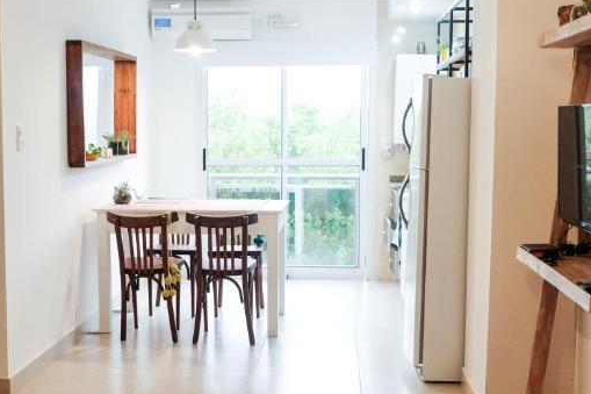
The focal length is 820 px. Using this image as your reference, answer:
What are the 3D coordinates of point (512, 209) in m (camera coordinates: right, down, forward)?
(0.95, 0.06, 3.61)

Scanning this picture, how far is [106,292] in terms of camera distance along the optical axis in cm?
530

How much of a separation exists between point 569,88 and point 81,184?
10.3 ft

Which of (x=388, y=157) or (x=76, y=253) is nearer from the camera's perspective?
(x=76, y=253)

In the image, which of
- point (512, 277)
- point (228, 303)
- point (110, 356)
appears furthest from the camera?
point (228, 303)

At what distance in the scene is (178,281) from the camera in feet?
17.2

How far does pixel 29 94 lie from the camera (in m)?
4.35

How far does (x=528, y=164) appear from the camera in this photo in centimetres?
358

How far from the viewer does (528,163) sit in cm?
358

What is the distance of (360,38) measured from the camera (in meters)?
7.38

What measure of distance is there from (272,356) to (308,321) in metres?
0.97

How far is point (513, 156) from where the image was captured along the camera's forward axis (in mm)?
3582

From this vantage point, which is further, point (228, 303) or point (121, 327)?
point (228, 303)

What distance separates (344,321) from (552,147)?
8.61 ft

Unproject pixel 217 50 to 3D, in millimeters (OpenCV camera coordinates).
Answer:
(-698, -1308, 7371)

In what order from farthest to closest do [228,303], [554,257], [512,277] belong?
[228,303]
[512,277]
[554,257]

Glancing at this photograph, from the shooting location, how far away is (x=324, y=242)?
776 cm

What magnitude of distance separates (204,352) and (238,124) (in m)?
3.18

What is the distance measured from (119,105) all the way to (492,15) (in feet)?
11.4

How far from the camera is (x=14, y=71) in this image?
412 centimetres

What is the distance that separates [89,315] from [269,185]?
2.64 metres

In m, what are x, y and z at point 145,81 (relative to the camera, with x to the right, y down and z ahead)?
(-1.31, -1.01, 7.20)
